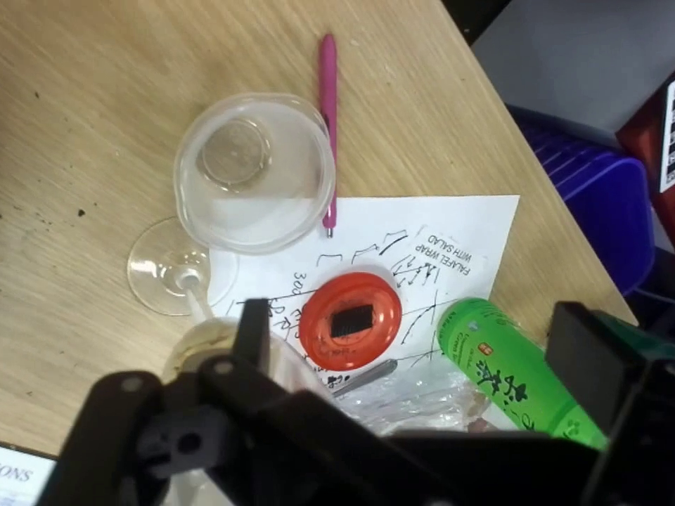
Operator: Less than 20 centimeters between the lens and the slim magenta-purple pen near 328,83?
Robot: no
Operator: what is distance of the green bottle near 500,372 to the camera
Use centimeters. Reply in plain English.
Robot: The range from the camera to the green bottle near 500,372 is 44.6 centimeters.
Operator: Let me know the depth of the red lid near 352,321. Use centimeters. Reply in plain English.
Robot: The distance from the camera to the red lid near 352,321 is 45.5 centimeters.
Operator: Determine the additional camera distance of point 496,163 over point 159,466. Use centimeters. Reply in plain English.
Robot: From the viewpoint, point 496,163 is farther than point 159,466 by approximately 34.8 centimeters.
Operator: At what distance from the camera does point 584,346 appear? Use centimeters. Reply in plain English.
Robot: The picture puts point 584,346 at a depth of 14.4 centimeters.
